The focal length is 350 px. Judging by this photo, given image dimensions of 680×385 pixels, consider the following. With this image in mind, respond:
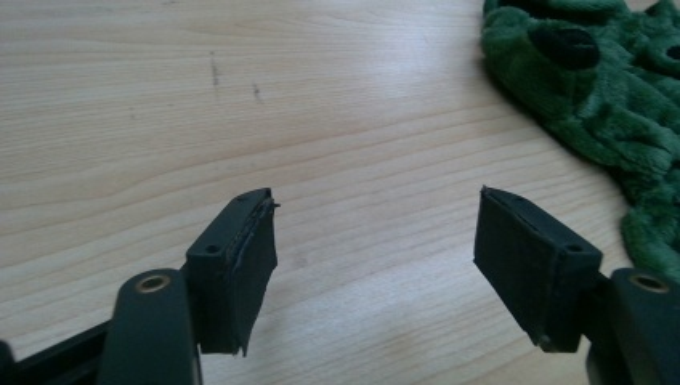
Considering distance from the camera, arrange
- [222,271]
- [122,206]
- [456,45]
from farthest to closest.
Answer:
[456,45], [122,206], [222,271]

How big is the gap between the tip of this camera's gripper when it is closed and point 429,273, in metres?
0.051

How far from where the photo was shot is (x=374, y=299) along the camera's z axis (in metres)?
0.137

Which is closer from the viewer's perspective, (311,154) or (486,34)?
(311,154)

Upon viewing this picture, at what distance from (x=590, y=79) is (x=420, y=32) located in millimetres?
108

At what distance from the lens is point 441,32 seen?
0.240 m

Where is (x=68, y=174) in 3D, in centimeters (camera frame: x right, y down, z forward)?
(-11.8, -0.8, 15.0)

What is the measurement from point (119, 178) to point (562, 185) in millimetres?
215

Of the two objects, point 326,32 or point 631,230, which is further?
point 326,32

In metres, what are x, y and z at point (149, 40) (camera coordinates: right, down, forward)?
(-0.110, -0.088, 0.202)

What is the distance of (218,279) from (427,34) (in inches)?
8.93

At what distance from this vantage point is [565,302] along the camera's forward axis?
0.227 feet

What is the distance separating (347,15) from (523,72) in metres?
0.121

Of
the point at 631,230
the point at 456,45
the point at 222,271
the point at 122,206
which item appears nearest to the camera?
the point at 222,271

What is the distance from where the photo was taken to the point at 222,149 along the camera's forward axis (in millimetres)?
167

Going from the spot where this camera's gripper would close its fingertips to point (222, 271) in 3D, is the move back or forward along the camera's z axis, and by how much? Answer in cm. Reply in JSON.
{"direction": "back", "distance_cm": 4.5}

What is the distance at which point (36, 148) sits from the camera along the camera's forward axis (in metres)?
0.155

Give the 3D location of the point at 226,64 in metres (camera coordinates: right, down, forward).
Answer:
(-0.064, -0.073, 0.198)

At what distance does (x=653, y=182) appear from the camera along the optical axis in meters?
0.170

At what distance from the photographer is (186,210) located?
148 mm

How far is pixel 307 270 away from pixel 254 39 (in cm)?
15.1

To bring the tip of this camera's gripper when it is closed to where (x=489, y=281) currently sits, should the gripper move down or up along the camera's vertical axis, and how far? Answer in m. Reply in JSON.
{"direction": "down", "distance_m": 0.018}

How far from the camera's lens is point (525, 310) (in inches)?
3.06

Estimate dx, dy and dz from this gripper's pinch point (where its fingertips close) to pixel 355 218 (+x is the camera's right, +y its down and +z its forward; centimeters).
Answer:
(-0.3, 0.5, 4.3)

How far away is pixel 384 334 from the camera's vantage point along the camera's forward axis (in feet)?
0.429

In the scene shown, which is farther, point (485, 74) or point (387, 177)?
point (485, 74)

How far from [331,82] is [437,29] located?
0.098m
